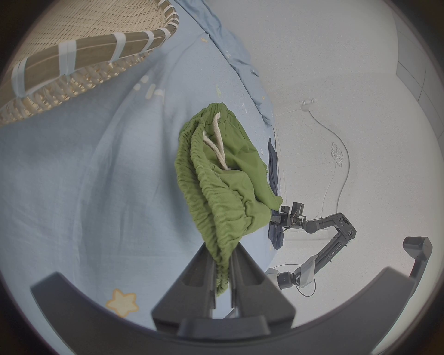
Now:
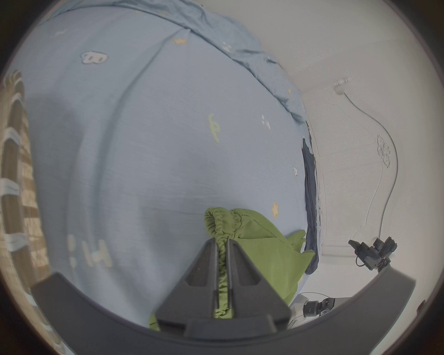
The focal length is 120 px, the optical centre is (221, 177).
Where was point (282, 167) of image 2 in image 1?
[253, 140]
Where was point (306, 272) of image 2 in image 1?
[274, 244]
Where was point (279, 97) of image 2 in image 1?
[254, 100]
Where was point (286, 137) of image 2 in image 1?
[256, 126]
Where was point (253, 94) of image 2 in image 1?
[239, 89]
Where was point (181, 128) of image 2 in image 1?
[205, 81]
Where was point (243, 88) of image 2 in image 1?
[233, 82]
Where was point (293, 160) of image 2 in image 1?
[260, 143]
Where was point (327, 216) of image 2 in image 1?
[288, 205]
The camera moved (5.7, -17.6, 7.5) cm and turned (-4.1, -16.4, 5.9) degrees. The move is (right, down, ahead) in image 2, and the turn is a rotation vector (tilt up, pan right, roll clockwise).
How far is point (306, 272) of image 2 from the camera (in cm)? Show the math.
Match in image 1: (274, 244)
Lens distortion: too large to triangulate
Depth by eye ≈ 40.8 cm
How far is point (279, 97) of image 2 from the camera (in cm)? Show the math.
Match in image 1: (254, 100)
Lens distortion: too large to triangulate
Depth by eye ≈ 46.1 cm
